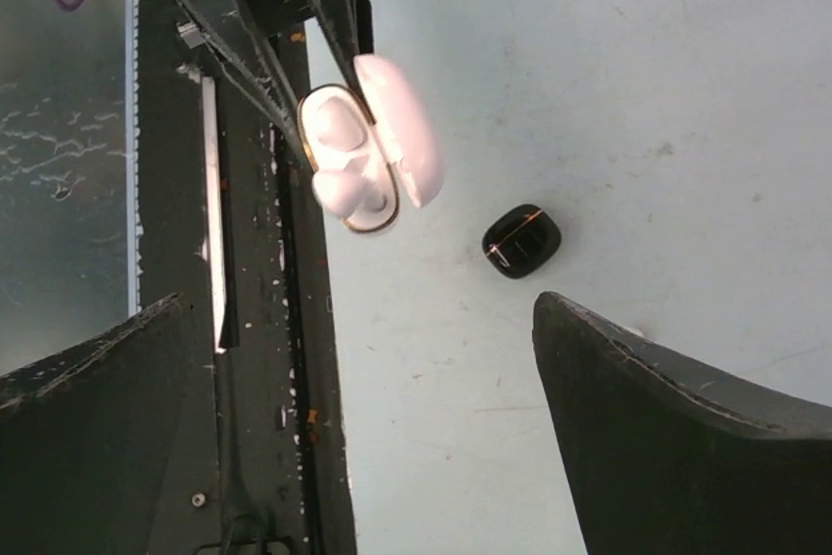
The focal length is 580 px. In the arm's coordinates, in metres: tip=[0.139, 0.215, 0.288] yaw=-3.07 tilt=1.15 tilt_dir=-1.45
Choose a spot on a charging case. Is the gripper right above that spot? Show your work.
Charging case: pixel (374, 154)
Spot straight below the gripper: (414, 361)
Offset right in the picture ≈ 0.001 m
Offset up in the picture ≈ 0.053 m
Picture right, in the arm's axes = (cos(yaw), sin(yaw)) = (cos(-3.07), sin(-3.07)) = (-0.997, -0.072)
Picture up, in the arm's axes = (-sin(yaw), cos(yaw)) = (0.072, -0.997)
Move = offset right × picture right + offset up × picture up = 0.001 × (-0.997, -0.072) + 0.053 × (0.072, -0.997) = (0.003, -0.053) m
New position = tip + move = (0.139, 0.215) + (0.003, -0.053) = (0.142, 0.162) m
Distance to move = √(0.003² + (-0.053)²) = 0.053 m
Lined up (within 0.02 m)? 0.053 ≥ 0.02, so no
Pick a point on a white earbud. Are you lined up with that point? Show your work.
White earbud: pixel (342, 188)
Spot straight below the gripper: (414, 361)
Offset right in the picture ≈ -0.008 m
Offset up in the picture ≈ 0.040 m
Picture right, in the arm's axes = (cos(yaw), sin(yaw)) = (cos(-3.07), sin(-3.07)) = (-0.997, -0.072)
Picture up, in the arm's axes = (-sin(yaw), cos(yaw)) = (0.072, -0.997)
Move = offset right × picture right + offset up × picture up = -0.008 × (-0.997, -0.072) + 0.040 × (0.072, -0.997) = (0.011, -0.039) m
New position = tip + move = (0.139, 0.215) + (0.011, -0.039) = (0.150, 0.176) m
Distance to move = √(0.011² + (-0.039)²) = 0.041 m
Lined up (within 0.02 m)? 0.041 ≥ 0.02, so no
